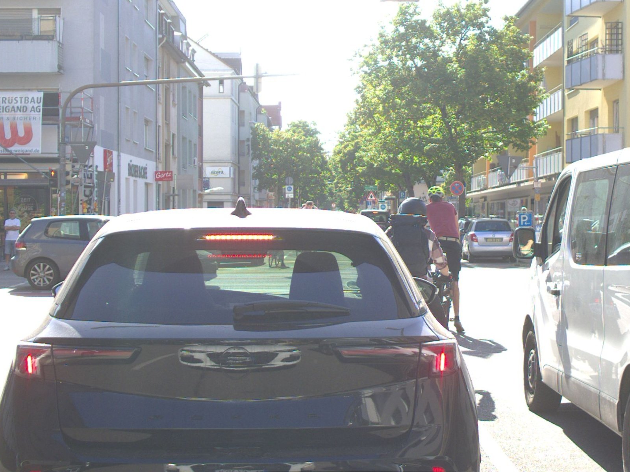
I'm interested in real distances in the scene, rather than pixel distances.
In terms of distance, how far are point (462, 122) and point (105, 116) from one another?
15.8 metres

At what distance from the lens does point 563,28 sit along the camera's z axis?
67880 mm

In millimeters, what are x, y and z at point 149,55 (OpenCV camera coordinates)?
(-7042, -7639, 57400)

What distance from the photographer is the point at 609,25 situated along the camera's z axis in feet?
171

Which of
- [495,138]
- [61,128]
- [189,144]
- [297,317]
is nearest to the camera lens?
[297,317]

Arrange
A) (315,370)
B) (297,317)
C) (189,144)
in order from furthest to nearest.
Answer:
1. (189,144)
2. (297,317)
3. (315,370)

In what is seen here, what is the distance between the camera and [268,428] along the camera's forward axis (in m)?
4.52

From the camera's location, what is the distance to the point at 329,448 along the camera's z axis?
453 centimetres

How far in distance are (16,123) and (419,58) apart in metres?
19.3

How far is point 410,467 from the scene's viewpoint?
4.54m

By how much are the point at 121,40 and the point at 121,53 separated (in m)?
0.47

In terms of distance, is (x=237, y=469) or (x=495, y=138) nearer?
(x=237, y=469)

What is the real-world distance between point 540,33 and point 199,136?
20170 millimetres

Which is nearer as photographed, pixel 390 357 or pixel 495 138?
pixel 390 357

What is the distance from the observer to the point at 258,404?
15.1 ft

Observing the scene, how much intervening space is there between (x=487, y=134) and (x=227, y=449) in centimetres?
5349

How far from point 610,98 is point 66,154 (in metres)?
20.9

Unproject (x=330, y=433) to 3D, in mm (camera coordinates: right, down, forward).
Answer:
(51, 656, 4517)

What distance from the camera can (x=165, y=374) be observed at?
14.9 ft

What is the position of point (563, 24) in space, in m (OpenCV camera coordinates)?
(12.52, -10.63, 67.88)

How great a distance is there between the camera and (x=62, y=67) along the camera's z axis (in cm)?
4573

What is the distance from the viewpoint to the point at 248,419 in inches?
177

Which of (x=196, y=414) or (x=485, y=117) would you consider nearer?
(x=196, y=414)
